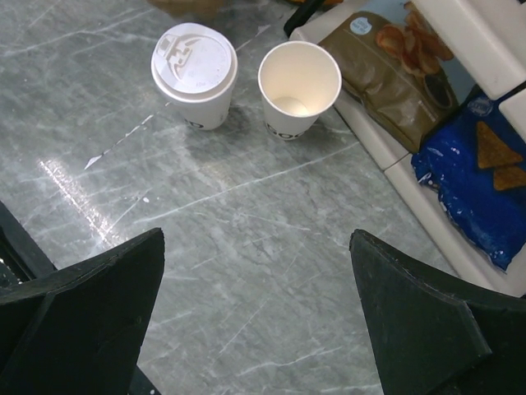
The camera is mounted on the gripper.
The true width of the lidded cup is 8.6cm.
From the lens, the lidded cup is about 32.8cm away.
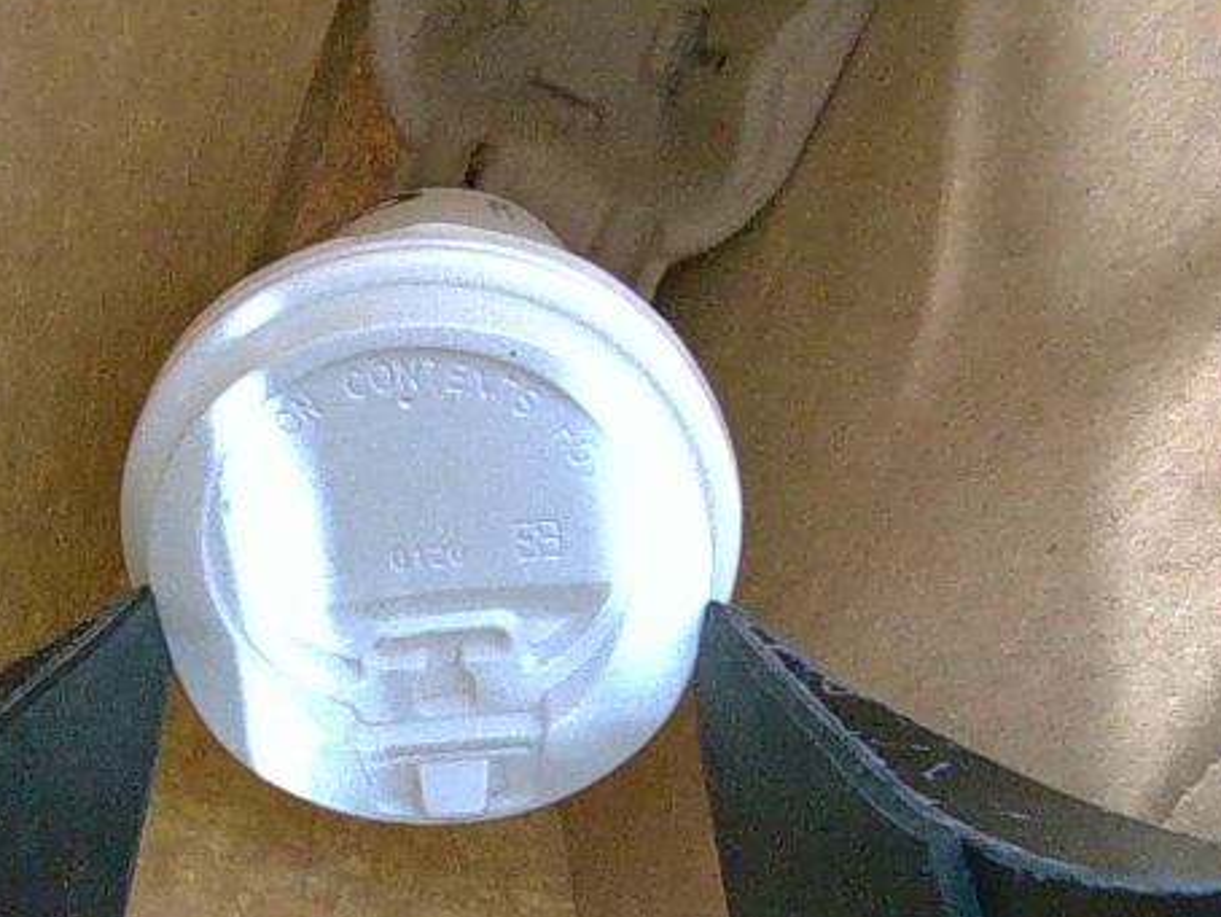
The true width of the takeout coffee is 8.0cm.
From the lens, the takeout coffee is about 14.2cm away.
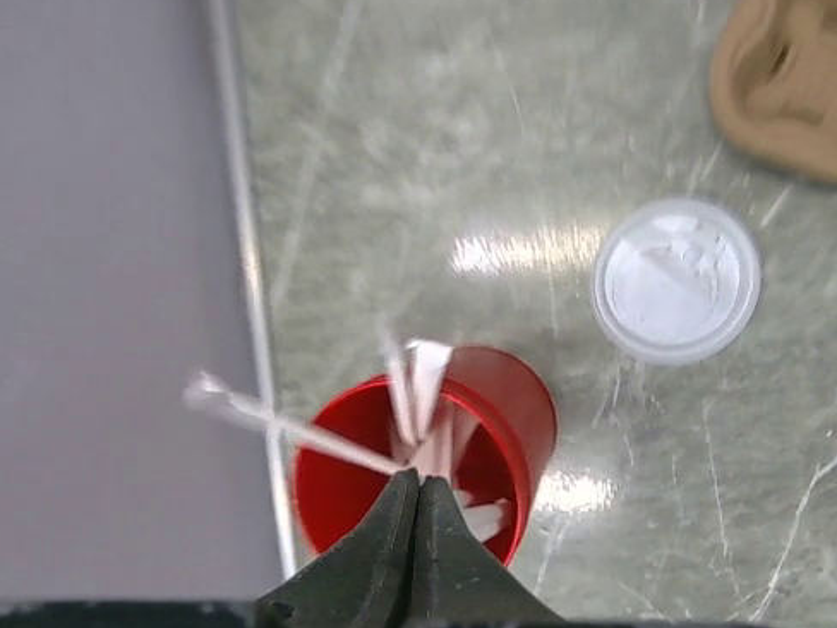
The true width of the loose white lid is 9.3cm.
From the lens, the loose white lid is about 39.0cm away.
